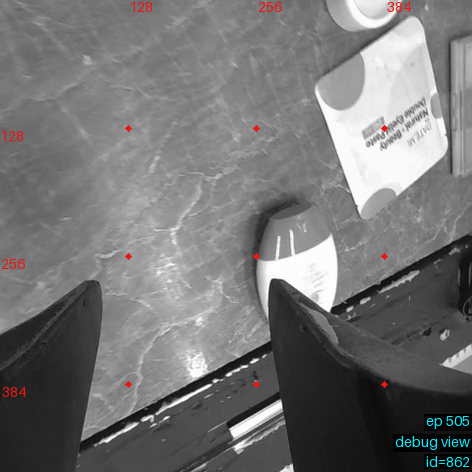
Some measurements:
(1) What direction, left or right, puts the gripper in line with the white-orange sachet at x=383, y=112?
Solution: Right
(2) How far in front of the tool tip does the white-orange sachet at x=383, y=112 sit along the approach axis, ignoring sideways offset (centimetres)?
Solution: 17.6 cm
